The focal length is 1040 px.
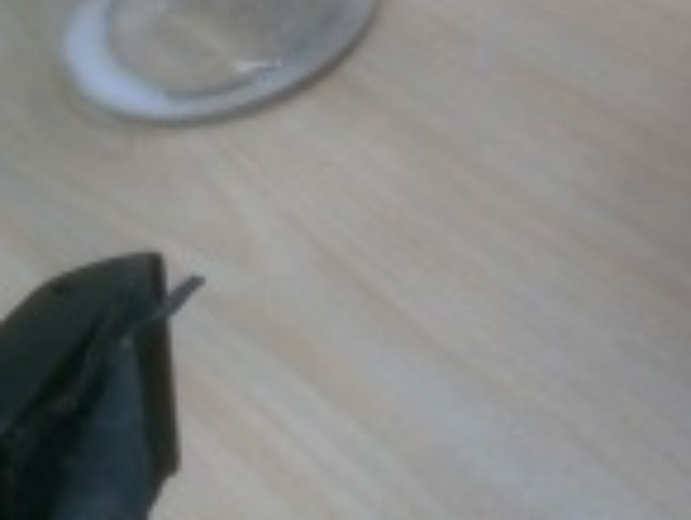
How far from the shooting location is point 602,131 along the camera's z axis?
0.668ft

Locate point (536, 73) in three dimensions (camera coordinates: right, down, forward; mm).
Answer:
(41, -40, 219)

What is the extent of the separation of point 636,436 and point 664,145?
0.211 ft

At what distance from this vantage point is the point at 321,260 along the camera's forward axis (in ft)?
0.655

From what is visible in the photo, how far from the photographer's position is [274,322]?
193mm

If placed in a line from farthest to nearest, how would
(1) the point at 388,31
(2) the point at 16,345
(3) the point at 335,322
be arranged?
1. (1) the point at 388,31
2. (3) the point at 335,322
3. (2) the point at 16,345

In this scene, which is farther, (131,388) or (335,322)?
(335,322)

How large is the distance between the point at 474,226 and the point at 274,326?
4.2cm

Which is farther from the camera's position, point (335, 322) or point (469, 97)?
point (469, 97)

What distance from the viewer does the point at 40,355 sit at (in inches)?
3.07

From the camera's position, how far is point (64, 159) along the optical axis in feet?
0.774

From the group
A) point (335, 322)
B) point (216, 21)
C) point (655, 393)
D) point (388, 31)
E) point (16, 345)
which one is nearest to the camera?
point (16, 345)

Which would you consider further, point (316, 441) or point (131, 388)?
point (316, 441)

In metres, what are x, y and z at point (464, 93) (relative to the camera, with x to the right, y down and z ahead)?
(0.026, -0.036, 0.220)

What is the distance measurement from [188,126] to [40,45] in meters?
0.058

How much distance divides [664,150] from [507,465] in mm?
73

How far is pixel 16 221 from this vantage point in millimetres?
226

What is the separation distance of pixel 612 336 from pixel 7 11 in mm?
189

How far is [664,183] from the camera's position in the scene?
0.192m

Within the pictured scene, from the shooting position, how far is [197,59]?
0.729 ft

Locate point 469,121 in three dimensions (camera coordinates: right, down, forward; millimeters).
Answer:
(26, -29, 214)

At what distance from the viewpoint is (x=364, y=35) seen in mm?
240

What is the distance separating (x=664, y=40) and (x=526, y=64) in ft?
0.098
